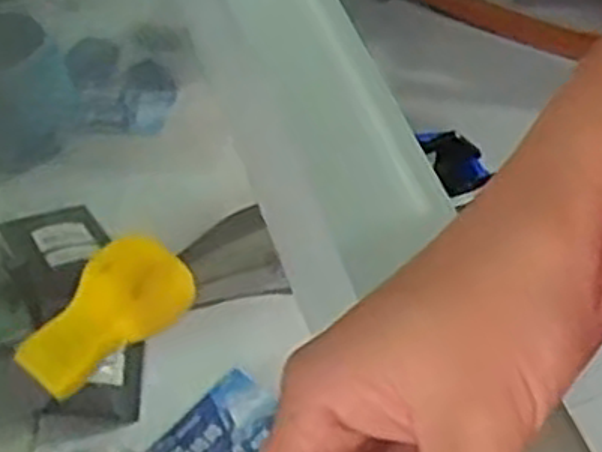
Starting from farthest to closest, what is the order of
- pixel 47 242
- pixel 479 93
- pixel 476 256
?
pixel 479 93
pixel 47 242
pixel 476 256

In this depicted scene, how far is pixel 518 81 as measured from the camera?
5.436 ft

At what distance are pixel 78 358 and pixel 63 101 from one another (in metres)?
0.475

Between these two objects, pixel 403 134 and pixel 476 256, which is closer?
pixel 476 256

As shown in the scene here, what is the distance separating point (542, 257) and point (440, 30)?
155.9 cm

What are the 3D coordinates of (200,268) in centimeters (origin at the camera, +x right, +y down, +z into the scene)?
(-7.0, 3.0, 71.0)

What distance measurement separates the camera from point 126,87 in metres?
0.788

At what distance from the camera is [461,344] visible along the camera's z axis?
0.214 metres

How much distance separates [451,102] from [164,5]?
85.6cm

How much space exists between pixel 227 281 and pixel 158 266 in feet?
1.217

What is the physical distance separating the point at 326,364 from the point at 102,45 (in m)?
0.672

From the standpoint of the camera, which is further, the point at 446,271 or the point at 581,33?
the point at 581,33

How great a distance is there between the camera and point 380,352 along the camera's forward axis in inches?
8.70

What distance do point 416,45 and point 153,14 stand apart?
0.905 metres

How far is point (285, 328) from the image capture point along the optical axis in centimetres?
68.1

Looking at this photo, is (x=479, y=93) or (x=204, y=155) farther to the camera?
(x=479, y=93)

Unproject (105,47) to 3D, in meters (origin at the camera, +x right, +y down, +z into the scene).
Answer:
(-0.162, -0.151, 0.853)

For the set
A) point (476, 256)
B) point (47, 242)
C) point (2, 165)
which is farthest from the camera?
point (2, 165)

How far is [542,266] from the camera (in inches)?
8.37

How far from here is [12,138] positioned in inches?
30.62

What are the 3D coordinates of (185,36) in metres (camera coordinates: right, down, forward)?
(-0.096, -0.161, 0.853)

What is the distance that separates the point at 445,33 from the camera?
5.642 ft

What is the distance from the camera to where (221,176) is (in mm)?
739
